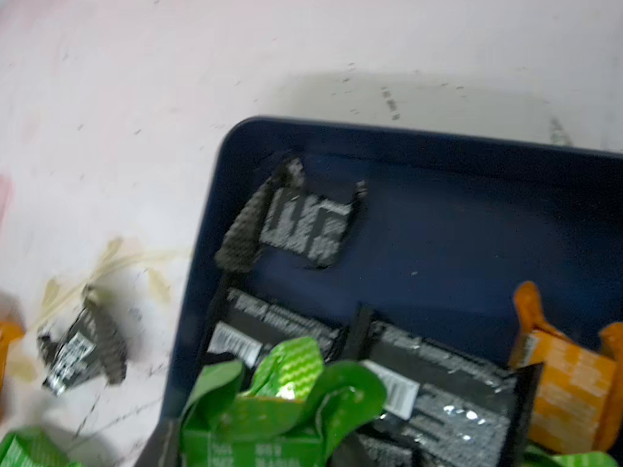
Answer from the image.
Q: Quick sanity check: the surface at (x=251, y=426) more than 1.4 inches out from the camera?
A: yes
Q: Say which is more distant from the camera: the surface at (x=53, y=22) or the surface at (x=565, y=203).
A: the surface at (x=53, y=22)
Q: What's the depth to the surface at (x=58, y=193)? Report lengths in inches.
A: 10.6 inches
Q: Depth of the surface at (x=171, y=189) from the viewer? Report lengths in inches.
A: 10.0 inches
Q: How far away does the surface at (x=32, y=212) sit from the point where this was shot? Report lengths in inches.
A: 10.7 inches
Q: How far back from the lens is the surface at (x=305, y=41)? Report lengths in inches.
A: 9.8 inches
